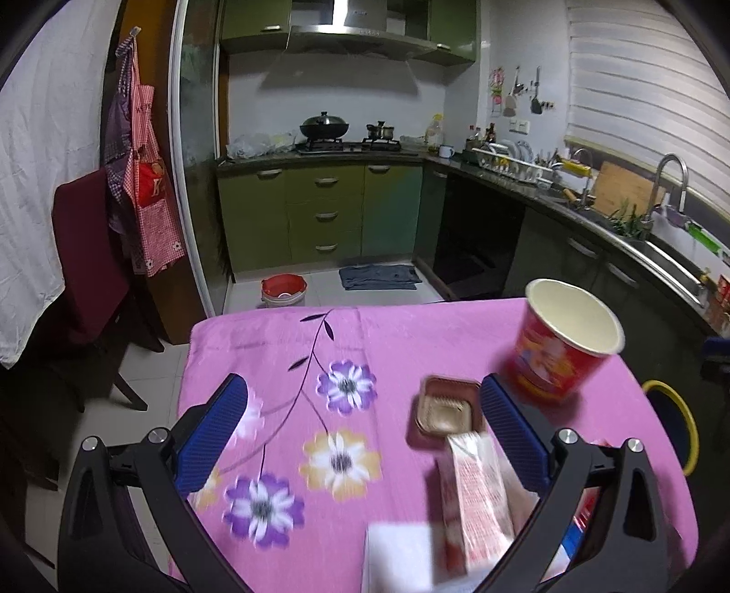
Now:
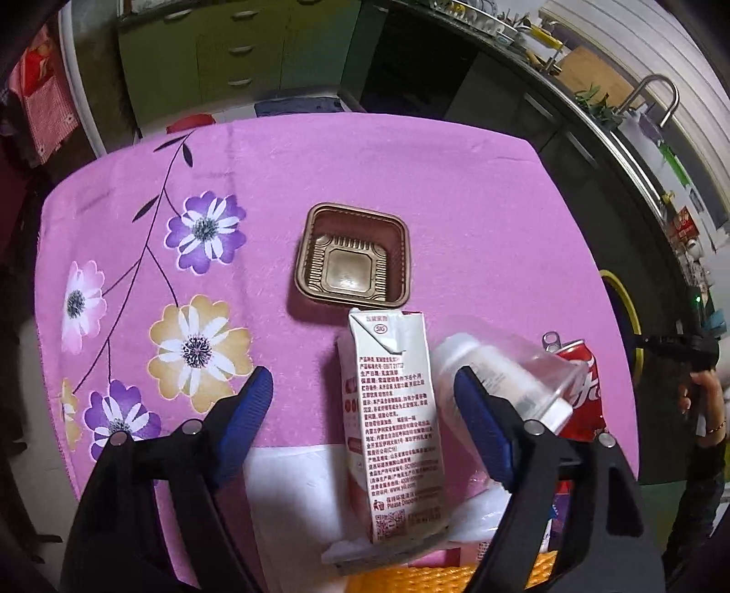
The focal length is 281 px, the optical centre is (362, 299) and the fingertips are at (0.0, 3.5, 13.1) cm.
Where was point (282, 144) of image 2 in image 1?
[398, 329]
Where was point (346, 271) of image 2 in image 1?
[444, 418]
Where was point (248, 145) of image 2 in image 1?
[373, 328]
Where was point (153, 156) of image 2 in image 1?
[301, 325]
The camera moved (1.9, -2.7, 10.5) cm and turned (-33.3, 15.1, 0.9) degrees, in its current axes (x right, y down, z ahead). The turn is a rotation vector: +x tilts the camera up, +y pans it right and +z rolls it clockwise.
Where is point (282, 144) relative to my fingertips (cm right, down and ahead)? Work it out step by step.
In image 1: (398, 329)
Lens distortion: too large to triangulate
Estimated depth ≈ 20.9 cm
Right of the camera ≈ -6.9 cm
Down from the camera ≈ -13.3 cm
From the fingertips = (right, down, depth) - fingertips = (-6.9, -13.3, 20.9) - (0.0, 3.5, 13.1) = (-6.9, -16.8, 7.8) cm
Between the fingers? no
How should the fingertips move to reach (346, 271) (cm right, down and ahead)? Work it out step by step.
In image 1: (444, 418)
Lens distortion: too large to triangulate
Estimated depth ≈ 19.2 cm
Right of the camera = (x - centre x) × depth / focal length = (346 - 362) × 19.2 / 281 = -1.1 cm
Down from the camera = (y - centre y) × depth / focal length = (271 - 299) × 19.2 / 281 = -1.9 cm
From the fingertips = (right, down, depth) - fingertips = (-1.1, -1.9, 19.2) - (0.0, 3.5, 13.1) = (-1.1, -5.4, 6.1) cm
Between the fingers? no
